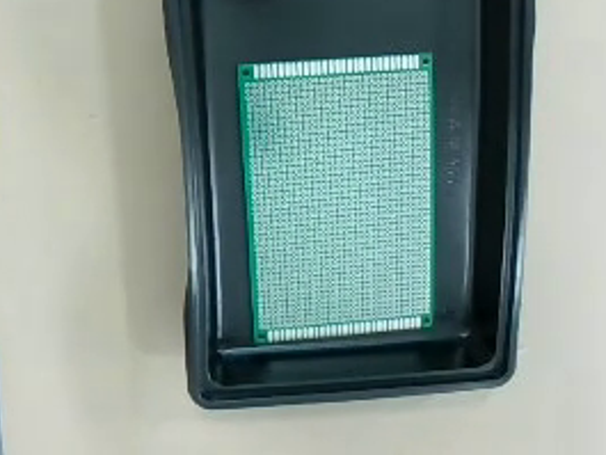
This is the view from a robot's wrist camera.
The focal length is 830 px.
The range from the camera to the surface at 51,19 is 0.305 metres.
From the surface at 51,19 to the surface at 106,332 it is 0.134 metres.
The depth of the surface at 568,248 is 0.366 metres.
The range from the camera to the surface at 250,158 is 0.330 metres.
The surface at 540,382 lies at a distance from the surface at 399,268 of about 0.098 metres.
